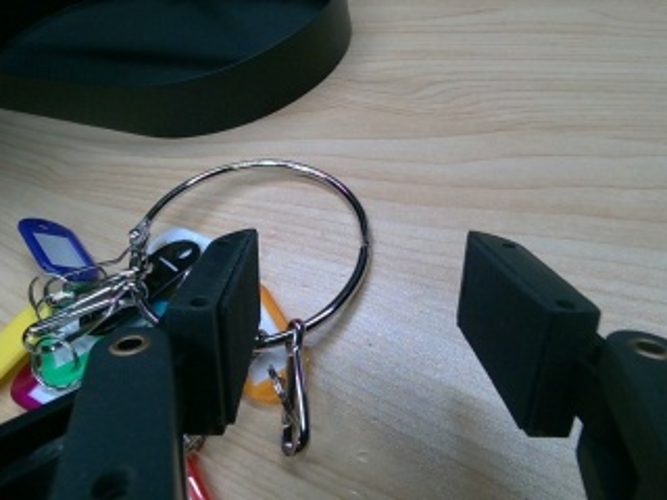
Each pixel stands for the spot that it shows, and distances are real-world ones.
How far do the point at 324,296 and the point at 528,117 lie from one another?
0.113 meters

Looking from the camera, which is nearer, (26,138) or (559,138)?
(559,138)

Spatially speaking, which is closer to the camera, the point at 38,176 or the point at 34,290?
the point at 34,290

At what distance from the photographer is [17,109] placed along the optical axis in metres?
0.271

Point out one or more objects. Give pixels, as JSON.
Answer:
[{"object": "large metal key ring", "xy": [301, 223]}]

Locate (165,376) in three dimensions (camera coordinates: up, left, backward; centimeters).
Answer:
(-1.7, 2.3, -6.2)

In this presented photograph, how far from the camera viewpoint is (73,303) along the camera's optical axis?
5.85 inches

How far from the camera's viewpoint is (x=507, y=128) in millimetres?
183

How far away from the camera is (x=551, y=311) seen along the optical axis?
0.227 ft

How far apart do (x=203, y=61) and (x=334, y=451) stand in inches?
9.33

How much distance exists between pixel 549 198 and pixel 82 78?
0.948ft

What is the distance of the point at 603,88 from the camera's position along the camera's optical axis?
18.7 centimetres

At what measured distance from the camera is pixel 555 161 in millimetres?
168

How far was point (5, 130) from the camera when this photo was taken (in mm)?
264

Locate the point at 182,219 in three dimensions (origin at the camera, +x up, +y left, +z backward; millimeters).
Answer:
(12, 62, -186)

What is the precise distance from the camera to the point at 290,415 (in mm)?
116

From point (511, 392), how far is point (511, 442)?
0.142 ft

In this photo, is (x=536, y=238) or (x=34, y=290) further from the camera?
(x=34, y=290)
